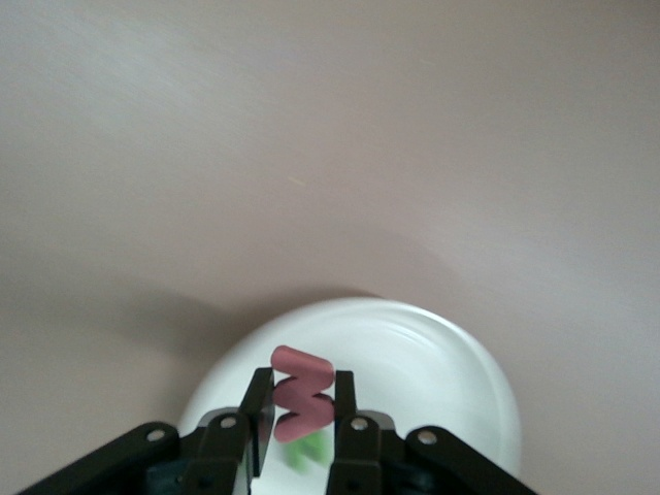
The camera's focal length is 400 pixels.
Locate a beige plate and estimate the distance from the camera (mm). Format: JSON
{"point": [443, 352], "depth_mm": 244}

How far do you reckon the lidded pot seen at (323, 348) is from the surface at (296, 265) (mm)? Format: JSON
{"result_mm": null}

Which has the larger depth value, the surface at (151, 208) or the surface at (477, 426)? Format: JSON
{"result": "surface at (477, 426)"}

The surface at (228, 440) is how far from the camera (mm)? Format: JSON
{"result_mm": 110}

